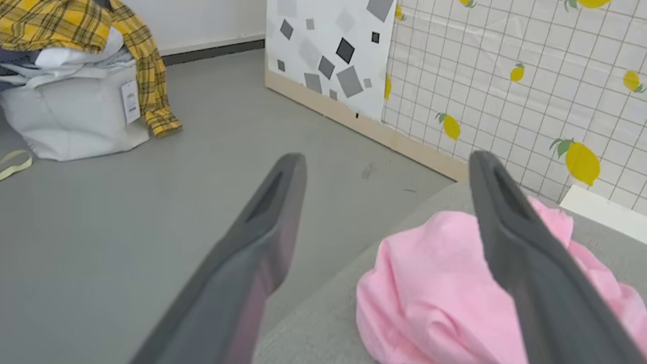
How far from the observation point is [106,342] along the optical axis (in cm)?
77.5

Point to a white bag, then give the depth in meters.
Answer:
(75, 113), 1.085 meters

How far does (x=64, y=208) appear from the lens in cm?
103.8

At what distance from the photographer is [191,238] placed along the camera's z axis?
38.27 inches

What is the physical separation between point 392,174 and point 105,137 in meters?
0.78

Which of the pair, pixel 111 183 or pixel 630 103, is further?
pixel 111 183

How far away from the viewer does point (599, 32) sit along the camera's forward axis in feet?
2.49

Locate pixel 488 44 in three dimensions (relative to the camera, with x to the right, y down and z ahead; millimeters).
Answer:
(392, -328, 929)

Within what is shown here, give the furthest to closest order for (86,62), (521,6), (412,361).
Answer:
(86,62)
(521,6)
(412,361)

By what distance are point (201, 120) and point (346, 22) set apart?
22.71 inches

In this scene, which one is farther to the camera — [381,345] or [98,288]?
[98,288]

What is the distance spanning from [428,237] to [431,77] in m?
0.81

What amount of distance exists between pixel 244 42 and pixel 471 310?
1866 mm

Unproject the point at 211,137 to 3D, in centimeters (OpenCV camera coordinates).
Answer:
(-34.5, -14.3, 132.0)

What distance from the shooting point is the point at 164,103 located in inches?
50.52

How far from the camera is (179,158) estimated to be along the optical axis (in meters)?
1.22

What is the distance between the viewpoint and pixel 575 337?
60mm

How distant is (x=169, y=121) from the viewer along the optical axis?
1282 mm
